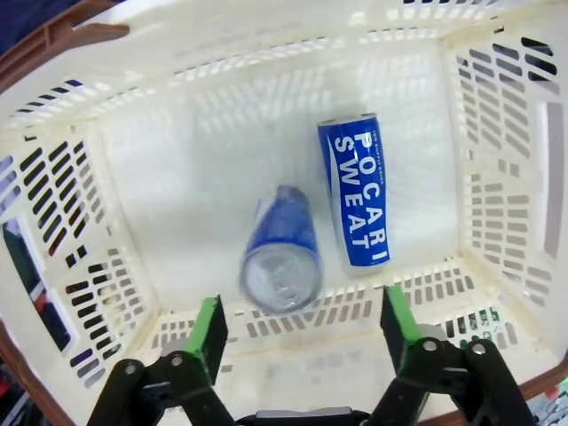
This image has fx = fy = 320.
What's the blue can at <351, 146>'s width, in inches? about 1.8 inches
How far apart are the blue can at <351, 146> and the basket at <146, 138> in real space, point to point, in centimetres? about 19.6 centimetres
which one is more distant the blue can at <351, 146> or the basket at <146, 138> the basket
